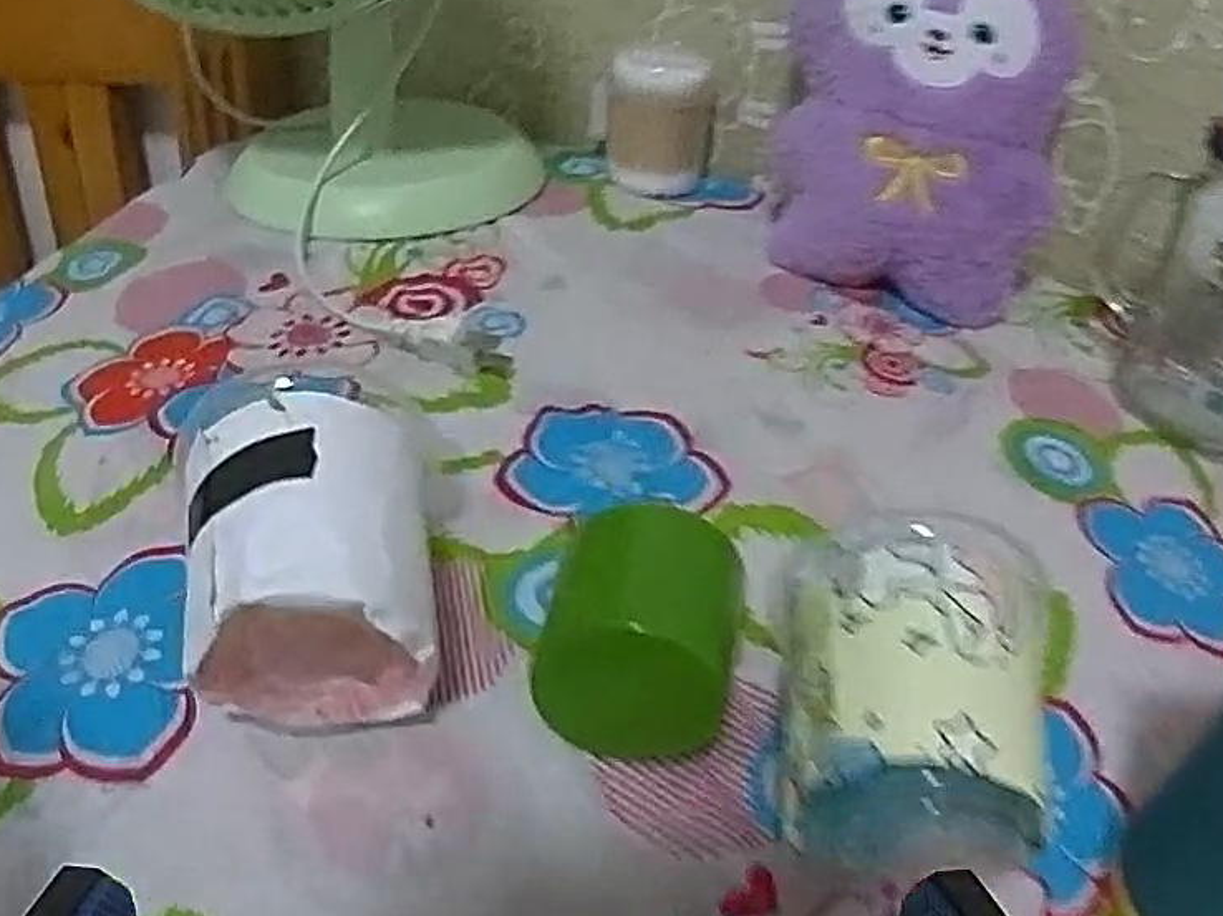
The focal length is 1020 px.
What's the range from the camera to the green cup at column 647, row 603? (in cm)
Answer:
23.8 centimeters
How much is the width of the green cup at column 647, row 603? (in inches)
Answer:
1.8 inches
